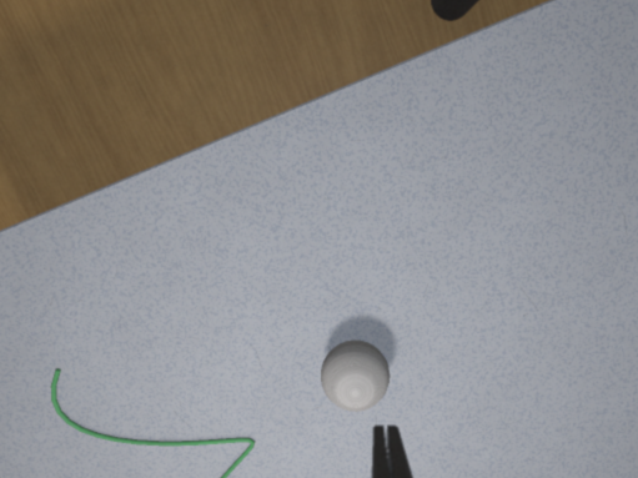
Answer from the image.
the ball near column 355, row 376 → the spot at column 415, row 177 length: 190 mm
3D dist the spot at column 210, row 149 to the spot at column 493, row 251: 285 mm
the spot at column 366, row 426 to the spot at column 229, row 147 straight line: 319 mm
